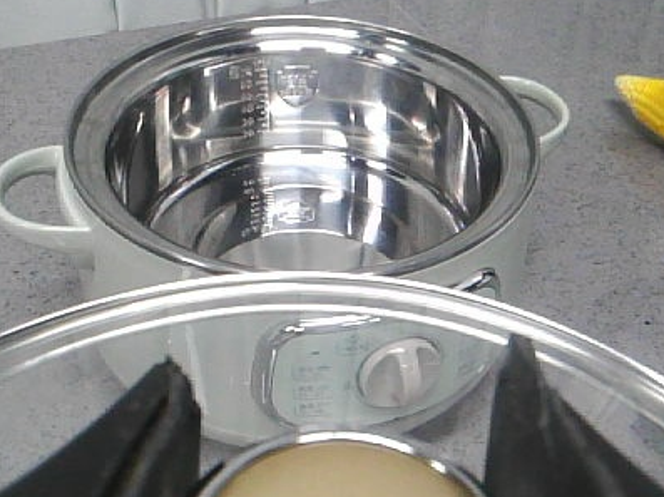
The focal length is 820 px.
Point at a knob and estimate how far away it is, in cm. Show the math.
Pixel: (398, 374)
Endpoints: (358, 372), (439, 372)
Apparent size = 439 - 358 = 81 px
Actual size ≈ 3.3 cm
Depth = focal length × actual size / apparent size = 820 × 3.3 / 81 = 33.4 cm
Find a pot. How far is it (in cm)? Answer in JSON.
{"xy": [276, 144], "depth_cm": 51.4}
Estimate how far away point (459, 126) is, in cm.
46.3
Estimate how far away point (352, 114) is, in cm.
51.1
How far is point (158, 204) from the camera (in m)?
0.47
